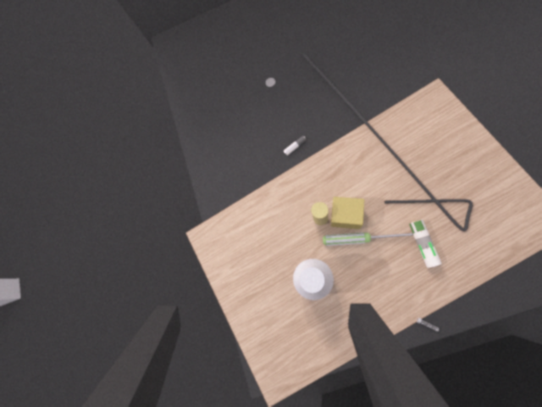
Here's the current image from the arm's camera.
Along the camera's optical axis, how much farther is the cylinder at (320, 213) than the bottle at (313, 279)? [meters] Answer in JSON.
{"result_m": 0.073}

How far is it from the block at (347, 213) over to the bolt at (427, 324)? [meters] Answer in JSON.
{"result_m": 0.197}

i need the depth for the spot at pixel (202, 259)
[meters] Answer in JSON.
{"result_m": 0.514}

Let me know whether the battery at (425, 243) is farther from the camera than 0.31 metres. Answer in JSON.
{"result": true}

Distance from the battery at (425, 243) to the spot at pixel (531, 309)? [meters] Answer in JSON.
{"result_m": 0.165}

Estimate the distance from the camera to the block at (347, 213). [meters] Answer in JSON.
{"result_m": 0.439}

